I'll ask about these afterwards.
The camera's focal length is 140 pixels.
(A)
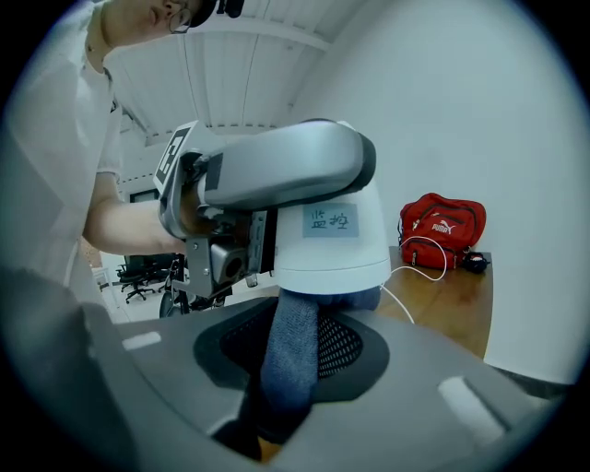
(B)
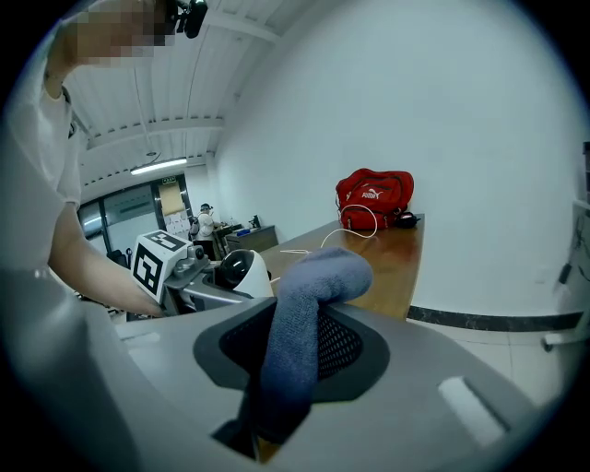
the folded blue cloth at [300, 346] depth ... 7.8 centimeters
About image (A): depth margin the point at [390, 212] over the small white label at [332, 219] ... 74.1 centimeters
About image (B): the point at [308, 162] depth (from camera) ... 107.1 centimeters
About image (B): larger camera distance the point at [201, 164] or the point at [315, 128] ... the point at [201, 164]
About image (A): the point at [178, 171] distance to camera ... 9.0 centimeters
